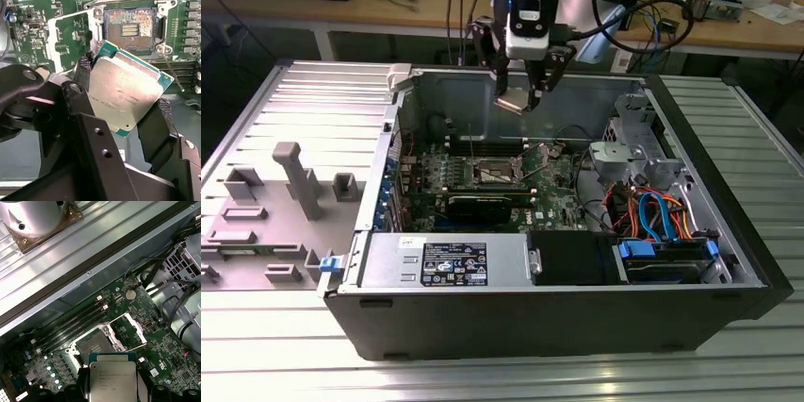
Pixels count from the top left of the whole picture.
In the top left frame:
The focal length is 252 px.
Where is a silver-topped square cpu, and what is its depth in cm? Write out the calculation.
Position in the image: (123, 91)
Edge pixels: (89, 73), (149, 108)
Apparent size = √((149 - 89)² + (108 - 73)²) = 69 px
Physical size ≈ 4.2 cm
Distance from the camera = focal length · physical size / apparent size = 252 · 4.2 / 69 = 15.3 cm
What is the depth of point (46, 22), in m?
0.291
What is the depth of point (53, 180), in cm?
7.0
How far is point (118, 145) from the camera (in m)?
0.270
